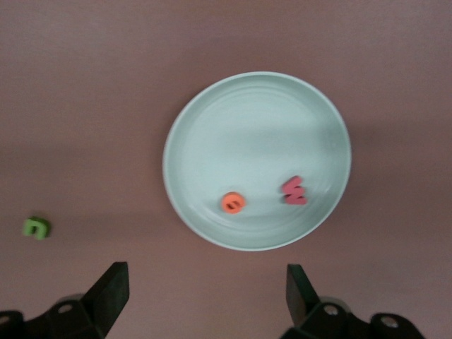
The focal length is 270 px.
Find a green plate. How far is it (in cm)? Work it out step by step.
Pixel: (246, 127)
Edges: (162, 161), (351, 161)
Span in pixels = 351 - 162 = 189 px
Actual span ~ 19.7 cm
Distance = focal length * actual span / span in pixels = 270 * 19.7 / 189 = 28.1 cm
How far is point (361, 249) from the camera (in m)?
0.354
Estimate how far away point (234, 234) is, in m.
0.326
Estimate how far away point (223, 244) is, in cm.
31.5
